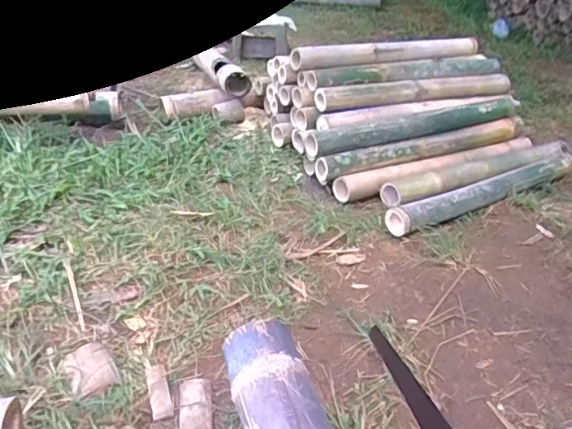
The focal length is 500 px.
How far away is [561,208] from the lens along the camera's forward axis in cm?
129.9

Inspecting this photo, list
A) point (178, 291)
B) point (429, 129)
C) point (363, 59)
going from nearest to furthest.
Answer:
point (178, 291) → point (429, 129) → point (363, 59)

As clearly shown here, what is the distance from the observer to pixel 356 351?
35.78 inches

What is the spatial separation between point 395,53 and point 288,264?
0.900 m

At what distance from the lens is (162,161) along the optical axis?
1.445 metres

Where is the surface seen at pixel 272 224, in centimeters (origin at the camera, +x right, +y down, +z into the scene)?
(-3.2, 2.5, 122.4)

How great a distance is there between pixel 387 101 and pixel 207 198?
0.606 metres

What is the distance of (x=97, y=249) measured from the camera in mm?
1092

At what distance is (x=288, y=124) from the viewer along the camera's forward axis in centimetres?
155.0

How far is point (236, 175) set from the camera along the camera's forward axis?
55.82 inches

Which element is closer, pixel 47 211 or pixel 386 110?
pixel 47 211

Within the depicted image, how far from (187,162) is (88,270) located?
50.7 cm

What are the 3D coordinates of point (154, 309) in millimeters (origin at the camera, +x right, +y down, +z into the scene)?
(-246, 178, 965)

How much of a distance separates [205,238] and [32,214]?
388mm

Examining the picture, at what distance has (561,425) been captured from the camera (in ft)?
2.542

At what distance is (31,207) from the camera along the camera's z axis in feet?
3.851

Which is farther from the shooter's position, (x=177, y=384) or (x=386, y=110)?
(x=386, y=110)

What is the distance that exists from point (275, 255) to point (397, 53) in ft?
2.961

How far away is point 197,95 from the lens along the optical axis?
173.9cm

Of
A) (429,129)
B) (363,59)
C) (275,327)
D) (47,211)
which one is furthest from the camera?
(363,59)

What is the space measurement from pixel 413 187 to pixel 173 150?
0.709 metres

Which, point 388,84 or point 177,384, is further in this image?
point 388,84

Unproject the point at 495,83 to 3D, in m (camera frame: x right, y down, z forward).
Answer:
(0.709, -0.445, 1.660)
